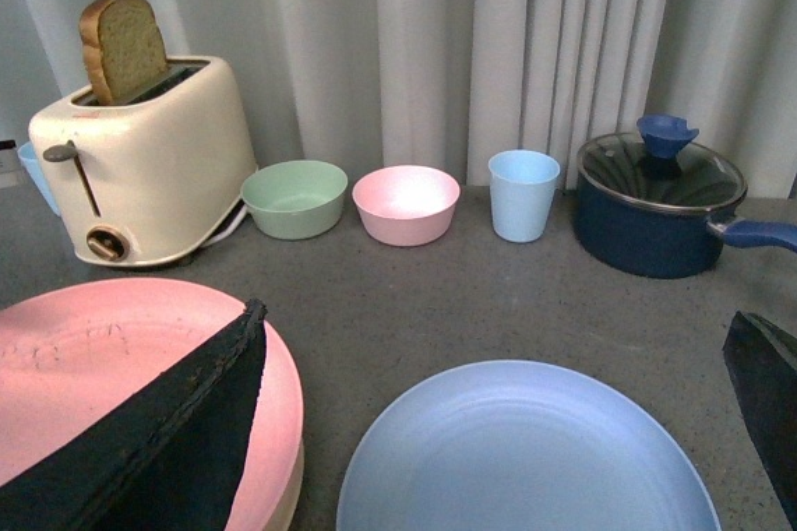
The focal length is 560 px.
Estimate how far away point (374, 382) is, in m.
0.442
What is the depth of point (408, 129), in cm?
68.4
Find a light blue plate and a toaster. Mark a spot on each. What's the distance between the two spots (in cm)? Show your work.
Light blue plate: pixel (496, 446), depth: about 38.3 cm
Toaster: pixel (145, 173), depth: about 50.5 cm
Gap in the image plane: about 36.5 cm
Depth gap = 50.5 - 38.3 = 12.2 cm
Straight-line distance = sqrt(gap in the image plane^2 + depth gap^2) = sqrt(36.5^2 + 12.2^2) = 38.5 cm
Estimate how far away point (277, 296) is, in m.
0.530
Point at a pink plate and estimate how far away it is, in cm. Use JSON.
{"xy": [84, 345], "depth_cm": 41.4}
